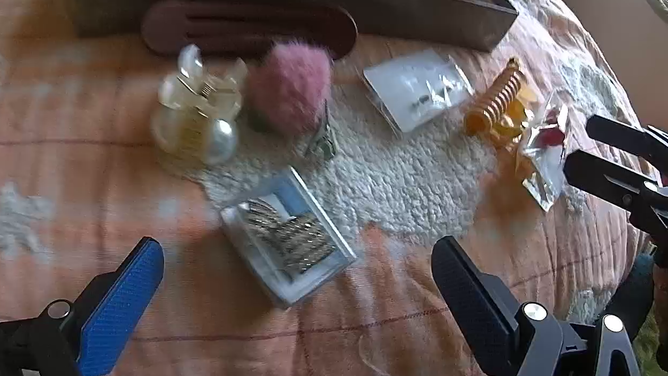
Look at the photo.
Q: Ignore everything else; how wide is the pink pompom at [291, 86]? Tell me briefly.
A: Somewhere near 1.4 inches.
